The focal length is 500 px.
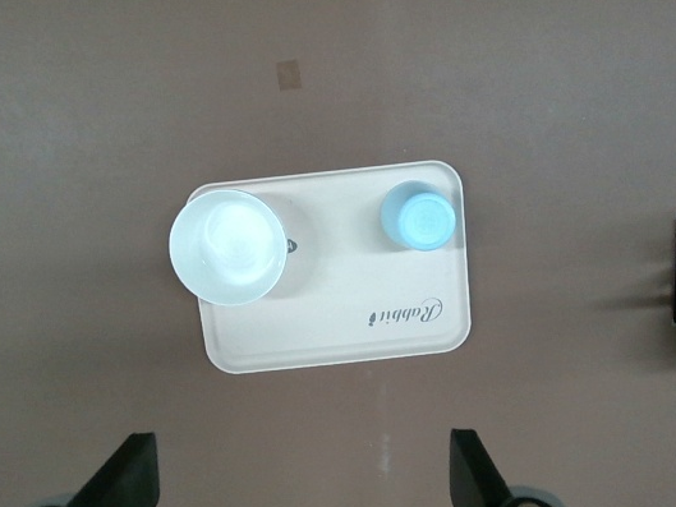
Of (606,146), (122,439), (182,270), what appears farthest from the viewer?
(122,439)

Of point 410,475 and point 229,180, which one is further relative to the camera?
point 410,475

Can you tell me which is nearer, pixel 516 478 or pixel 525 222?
pixel 525 222

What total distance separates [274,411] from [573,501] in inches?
15.48

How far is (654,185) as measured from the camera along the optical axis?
0.556m

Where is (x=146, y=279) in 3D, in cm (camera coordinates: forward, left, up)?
(56.8, 22.0, -2.9)

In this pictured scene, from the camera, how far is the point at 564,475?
0.613 metres

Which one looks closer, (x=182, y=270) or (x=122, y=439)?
(x=182, y=270)

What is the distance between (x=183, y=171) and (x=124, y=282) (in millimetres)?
146

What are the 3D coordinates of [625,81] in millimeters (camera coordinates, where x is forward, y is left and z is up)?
(537, -314, 189)

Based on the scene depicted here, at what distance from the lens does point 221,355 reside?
583 mm

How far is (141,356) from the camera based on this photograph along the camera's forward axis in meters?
0.583

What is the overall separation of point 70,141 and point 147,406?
1.048 ft

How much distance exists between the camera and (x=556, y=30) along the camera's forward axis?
20.78 inches

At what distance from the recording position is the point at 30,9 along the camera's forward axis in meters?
0.520

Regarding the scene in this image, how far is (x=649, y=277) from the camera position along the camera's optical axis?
1.882ft

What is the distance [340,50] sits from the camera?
529 mm

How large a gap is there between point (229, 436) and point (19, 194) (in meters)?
0.369

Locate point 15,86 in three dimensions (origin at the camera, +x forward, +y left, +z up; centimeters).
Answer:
(53.2, 34.9, 18.2)

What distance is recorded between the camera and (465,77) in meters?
0.535

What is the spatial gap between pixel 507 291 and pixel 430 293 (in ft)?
0.300

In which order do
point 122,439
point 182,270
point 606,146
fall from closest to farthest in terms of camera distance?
point 182,270 < point 606,146 < point 122,439

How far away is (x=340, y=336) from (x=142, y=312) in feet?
0.762
